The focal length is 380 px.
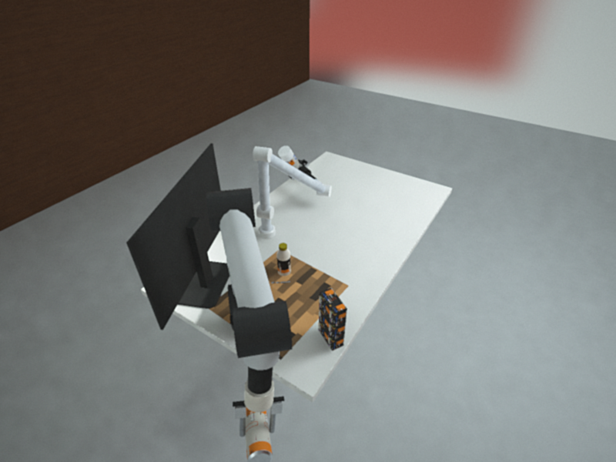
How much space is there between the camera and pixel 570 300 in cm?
239.4

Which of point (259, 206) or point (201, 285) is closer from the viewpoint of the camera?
point (201, 285)

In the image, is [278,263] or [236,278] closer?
[236,278]

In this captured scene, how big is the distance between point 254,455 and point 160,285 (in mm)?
519

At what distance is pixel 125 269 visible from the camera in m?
2.619

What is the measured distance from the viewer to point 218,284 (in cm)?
135.1

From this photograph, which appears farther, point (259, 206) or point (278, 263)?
point (259, 206)

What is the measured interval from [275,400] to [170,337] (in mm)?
1564

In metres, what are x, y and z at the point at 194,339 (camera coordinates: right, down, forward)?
(-0.652, 0.621, 2.171)

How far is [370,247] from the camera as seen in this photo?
152.4cm

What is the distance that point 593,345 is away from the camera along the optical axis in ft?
7.010

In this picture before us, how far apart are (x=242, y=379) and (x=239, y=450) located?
1.133ft

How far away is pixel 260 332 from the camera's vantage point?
685mm

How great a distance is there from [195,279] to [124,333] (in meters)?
1.145

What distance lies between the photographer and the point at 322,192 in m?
1.667

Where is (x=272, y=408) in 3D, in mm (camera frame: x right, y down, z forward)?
(-77, 383, 815)

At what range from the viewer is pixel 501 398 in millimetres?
1895
